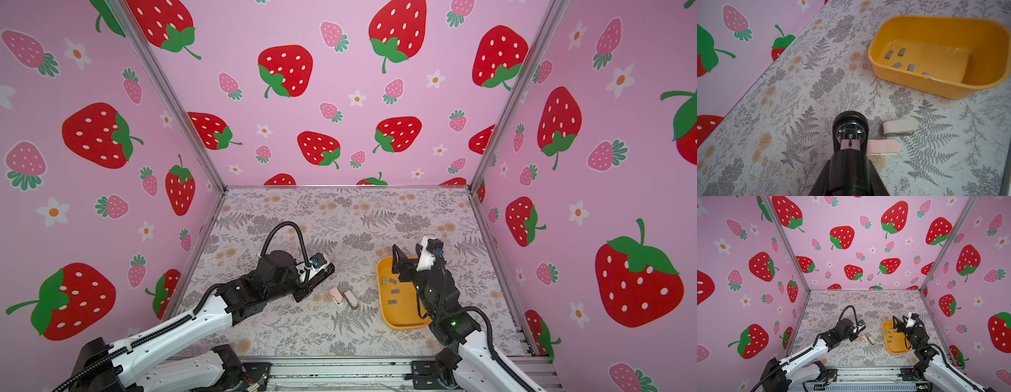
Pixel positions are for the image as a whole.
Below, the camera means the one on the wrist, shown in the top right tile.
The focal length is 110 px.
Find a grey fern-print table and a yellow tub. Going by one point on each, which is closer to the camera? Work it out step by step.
Grey fern-print table: at (815, 94), depth ≈ 34.3 cm
Yellow tub: at (951, 92), depth ≈ 21.2 cm
Depths: 21.2 < 34.3
Closer: yellow tub
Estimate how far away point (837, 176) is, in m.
0.07
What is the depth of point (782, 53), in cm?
48.2
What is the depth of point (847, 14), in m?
0.47
